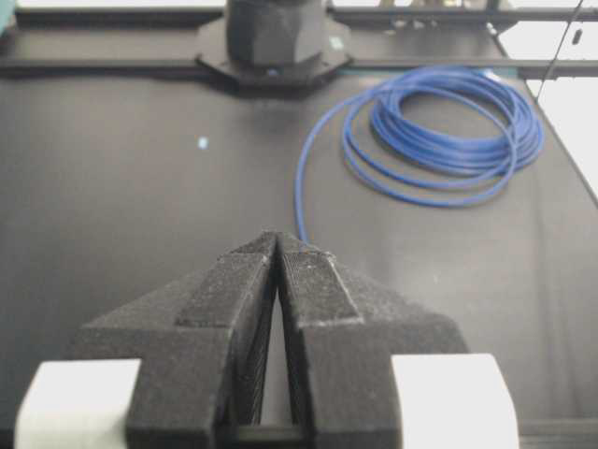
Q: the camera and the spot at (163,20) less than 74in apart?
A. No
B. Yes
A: B
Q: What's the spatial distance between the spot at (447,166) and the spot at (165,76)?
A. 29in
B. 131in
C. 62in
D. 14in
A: D
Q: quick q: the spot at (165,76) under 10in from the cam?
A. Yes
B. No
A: B
